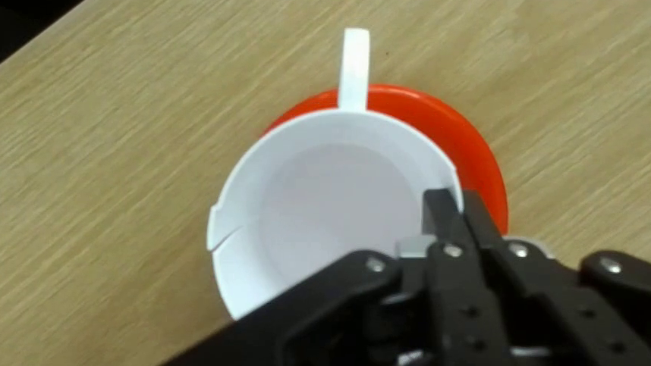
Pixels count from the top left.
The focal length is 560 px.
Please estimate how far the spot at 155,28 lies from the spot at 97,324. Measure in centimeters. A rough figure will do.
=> 15
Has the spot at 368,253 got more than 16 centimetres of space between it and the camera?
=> No.
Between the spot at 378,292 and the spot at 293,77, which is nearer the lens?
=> spot at 378,292
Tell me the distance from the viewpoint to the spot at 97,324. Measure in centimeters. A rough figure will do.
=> 28
